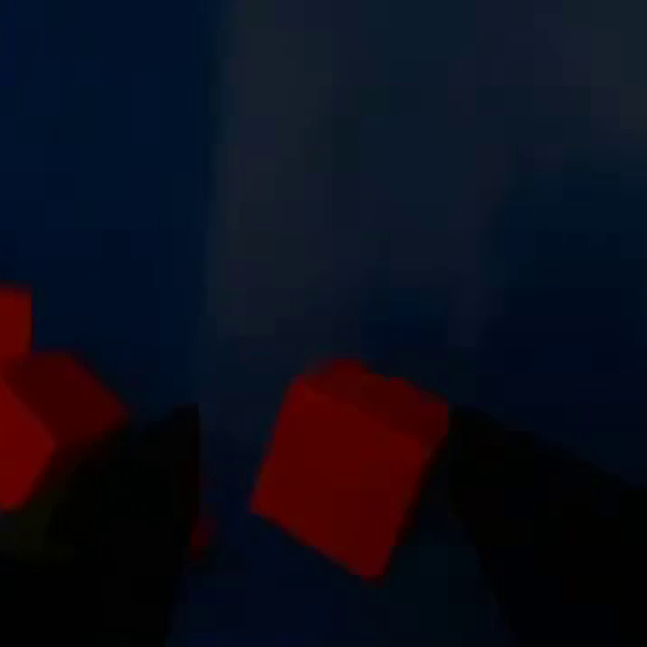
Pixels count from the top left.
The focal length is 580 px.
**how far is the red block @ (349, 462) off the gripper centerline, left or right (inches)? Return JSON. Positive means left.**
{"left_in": -0.1}

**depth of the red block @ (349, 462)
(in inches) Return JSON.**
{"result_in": 4.1}

